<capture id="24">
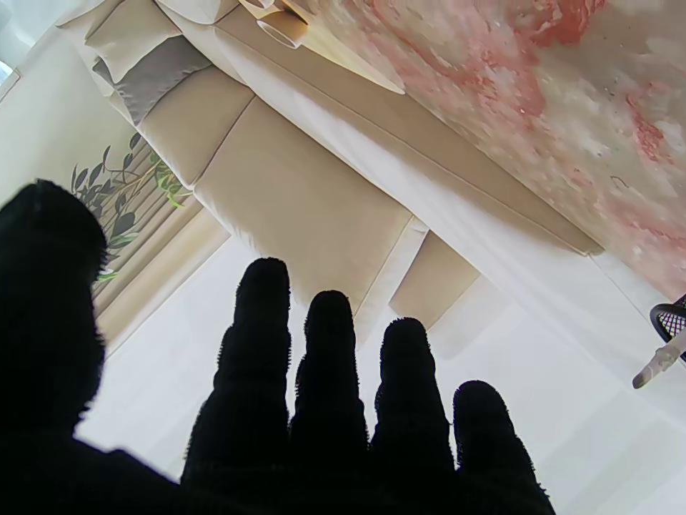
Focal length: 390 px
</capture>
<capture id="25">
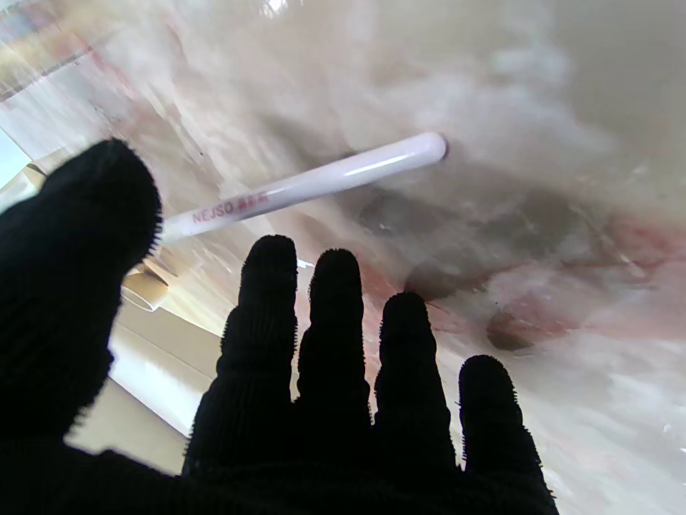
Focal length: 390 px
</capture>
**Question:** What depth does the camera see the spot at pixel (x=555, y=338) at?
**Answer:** 135 mm.

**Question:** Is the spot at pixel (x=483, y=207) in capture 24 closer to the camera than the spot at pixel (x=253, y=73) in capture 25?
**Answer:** No.

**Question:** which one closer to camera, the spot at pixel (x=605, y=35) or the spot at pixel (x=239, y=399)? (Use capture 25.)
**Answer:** The spot at pixel (x=605, y=35).

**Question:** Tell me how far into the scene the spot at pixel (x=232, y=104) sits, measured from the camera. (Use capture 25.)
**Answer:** 147 mm.

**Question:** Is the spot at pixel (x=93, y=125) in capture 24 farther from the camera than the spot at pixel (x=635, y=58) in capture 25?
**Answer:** Yes.

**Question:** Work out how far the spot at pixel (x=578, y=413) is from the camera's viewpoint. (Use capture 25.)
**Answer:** 164 mm.

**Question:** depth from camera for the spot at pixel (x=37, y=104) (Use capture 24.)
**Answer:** 863 mm.

